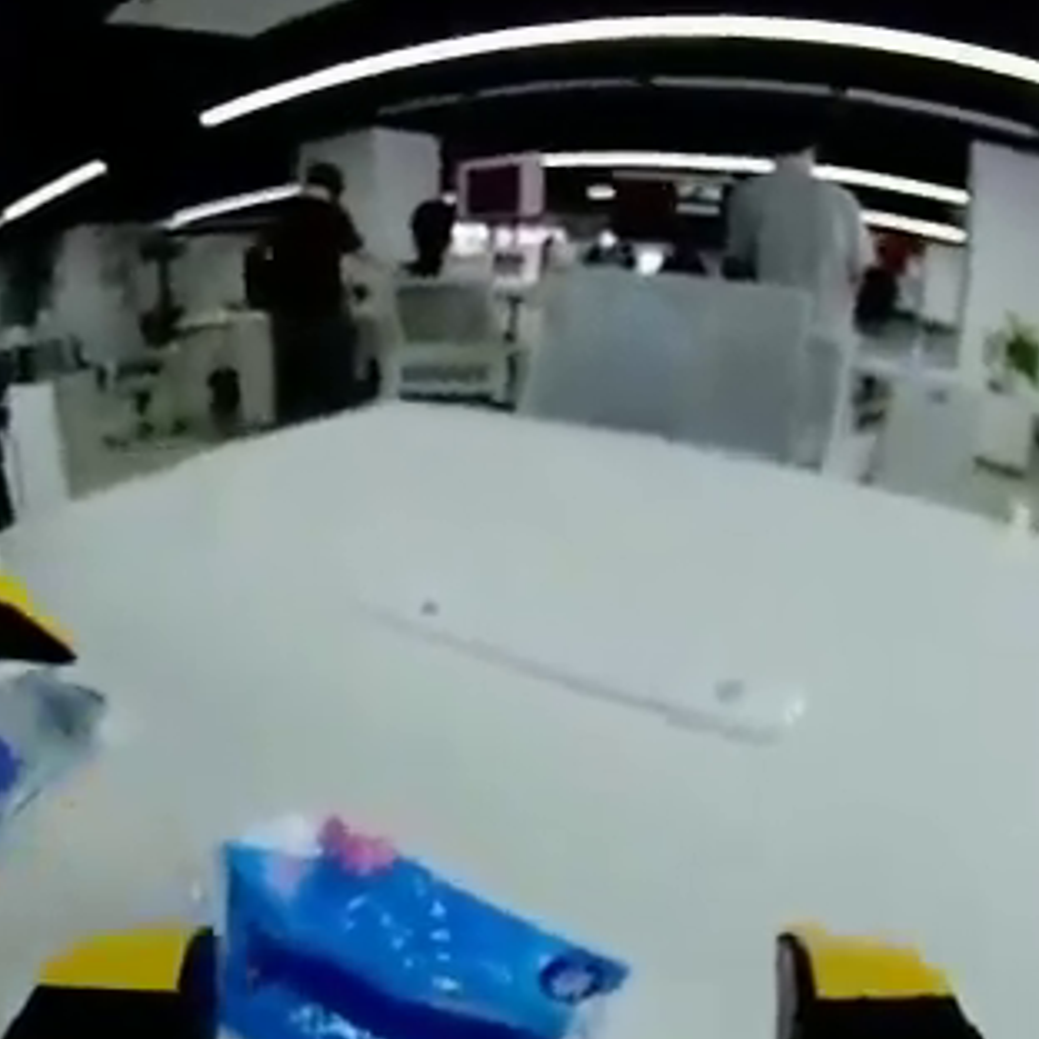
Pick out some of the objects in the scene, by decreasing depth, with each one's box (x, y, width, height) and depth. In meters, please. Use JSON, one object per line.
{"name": "office chair", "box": [376, 280, 137, 126], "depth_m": 2.772}
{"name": "white plastic strip", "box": [366, 596, 440, 147], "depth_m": 0.375}

